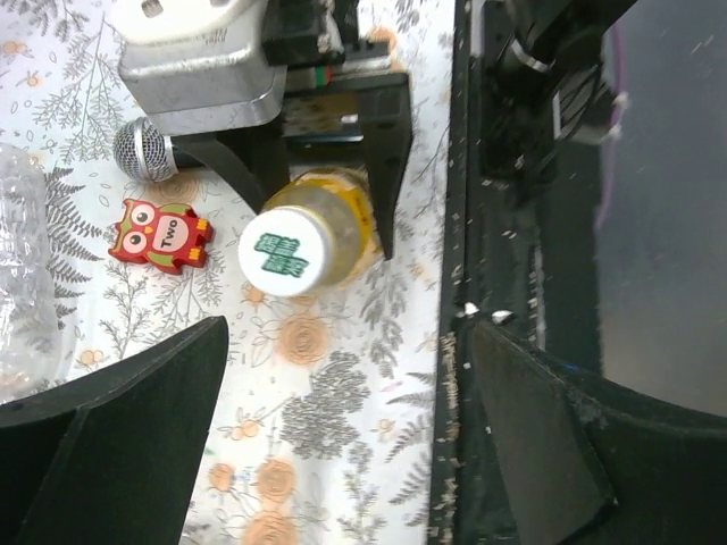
[request] Of the red owl sticker and the bottle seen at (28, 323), which one is farther from the gripper's fingertips?
[reply] The bottle
[request] Which lateral direction increases the gripper's distance from the microphone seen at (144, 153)?
[reply] Right
[request] Considering only the image's vertical axis, to reach the bottle, which way does the microphone need to move?
[reply] Down
[request] If we drive the gripper forward 400 mm, do the fingertips stop short of the point where they'd be even with the microphone?
[reply] No
